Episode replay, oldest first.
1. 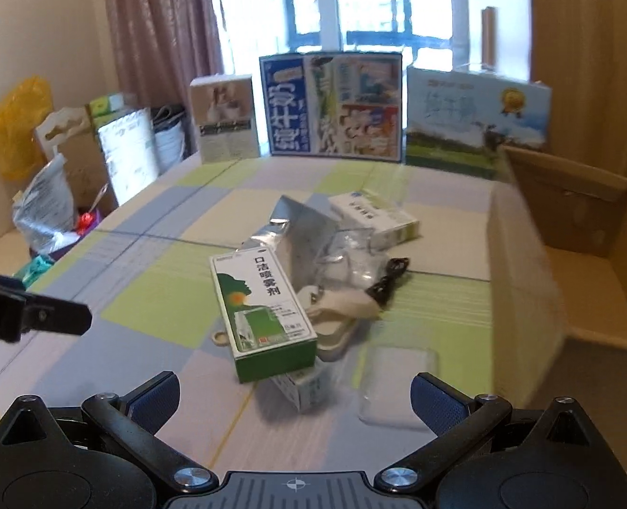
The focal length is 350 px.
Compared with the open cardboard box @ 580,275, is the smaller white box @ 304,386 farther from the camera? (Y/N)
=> N
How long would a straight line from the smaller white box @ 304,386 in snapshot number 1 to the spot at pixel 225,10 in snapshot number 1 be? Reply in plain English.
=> The distance separating the smaller white box @ 304,386 in snapshot number 1 and the spot at pixel 225,10 in snapshot number 1 is roughly 177.8 centimetres.
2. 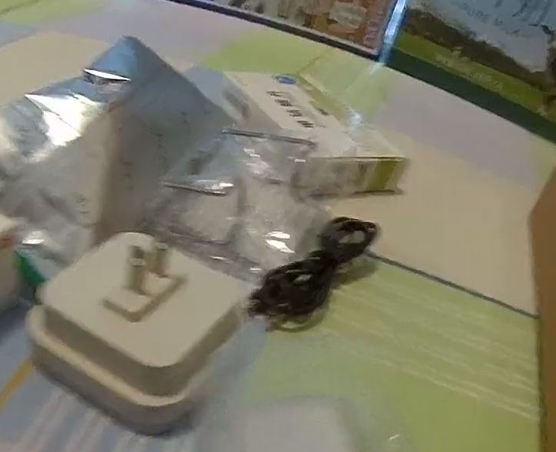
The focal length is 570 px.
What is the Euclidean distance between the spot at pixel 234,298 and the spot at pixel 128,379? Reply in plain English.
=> The vector from the spot at pixel 234,298 to the spot at pixel 128,379 has a length of 4.7 centimetres.
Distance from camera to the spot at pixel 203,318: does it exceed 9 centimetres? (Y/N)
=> Y
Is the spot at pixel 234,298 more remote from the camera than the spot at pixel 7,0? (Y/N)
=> N
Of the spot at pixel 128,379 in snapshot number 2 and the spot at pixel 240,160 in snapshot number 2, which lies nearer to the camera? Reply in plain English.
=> Between the spot at pixel 128,379 in snapshot number 2 and the spot at pixel 240,160 in snapshot number 2, the one more in the foreground is the spot at pixel 128,379 in snapshot number 2.
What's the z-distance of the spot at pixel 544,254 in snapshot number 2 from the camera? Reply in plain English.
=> The spot at pixel 544,254 in snapshot number 2 is at a depth of 31.5 centimetres.
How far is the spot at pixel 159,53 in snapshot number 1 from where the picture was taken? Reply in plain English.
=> The spot at pixel 159,53 in snapshot number 1 sits 155.3 centimetres from the camera.
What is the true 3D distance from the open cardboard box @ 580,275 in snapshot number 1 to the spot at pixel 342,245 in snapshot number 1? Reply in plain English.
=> The real-world distance between the open cardboard box @ 580,275 in snapshot number 1 and the spot at pixel 342,245 in snapshot number 1 is approximately 32.2 centimetres.
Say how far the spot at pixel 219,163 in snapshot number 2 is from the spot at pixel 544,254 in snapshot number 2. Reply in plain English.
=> The distance separating the spot at pixel 219,163 in snapshot number 2 and the spot at pixel 544,254 in snapshot number 2 is roughly 19.2 centimetres.
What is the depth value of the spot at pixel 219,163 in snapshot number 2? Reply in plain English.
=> The spot at pixel 219,163 in snapshot number 2 appears at a camera distance of 28.8 centimetres.
